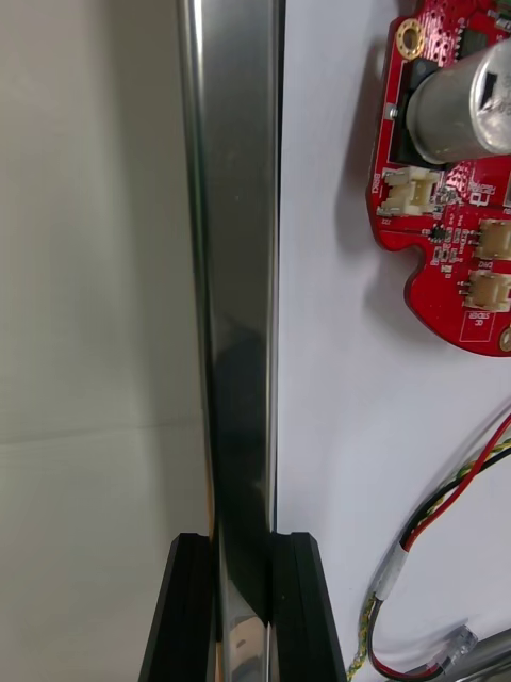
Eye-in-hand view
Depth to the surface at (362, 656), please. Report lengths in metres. 0.21 m
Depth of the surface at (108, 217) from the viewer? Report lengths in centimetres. 10 cm
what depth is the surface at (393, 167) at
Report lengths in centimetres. 10 cm
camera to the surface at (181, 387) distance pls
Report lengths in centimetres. 12 cm
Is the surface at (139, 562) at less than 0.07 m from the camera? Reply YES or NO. NO
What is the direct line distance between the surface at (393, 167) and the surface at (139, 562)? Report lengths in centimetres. 15 cm
